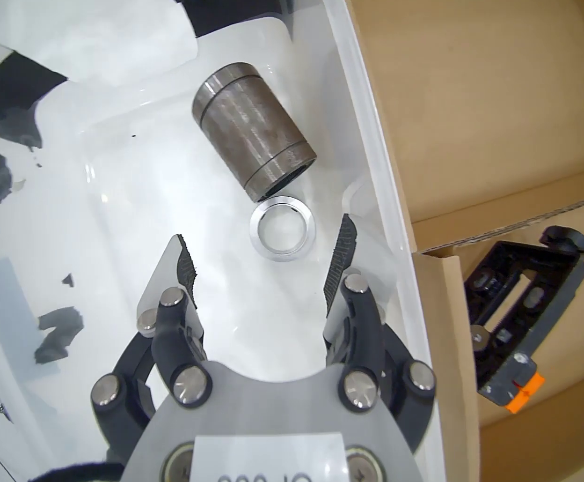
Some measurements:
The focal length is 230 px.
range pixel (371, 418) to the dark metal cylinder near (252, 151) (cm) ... 12
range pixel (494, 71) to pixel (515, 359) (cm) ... 21
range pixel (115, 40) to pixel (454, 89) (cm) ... 27
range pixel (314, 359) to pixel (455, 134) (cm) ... 22
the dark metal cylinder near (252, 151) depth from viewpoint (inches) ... 5
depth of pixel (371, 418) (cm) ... 5
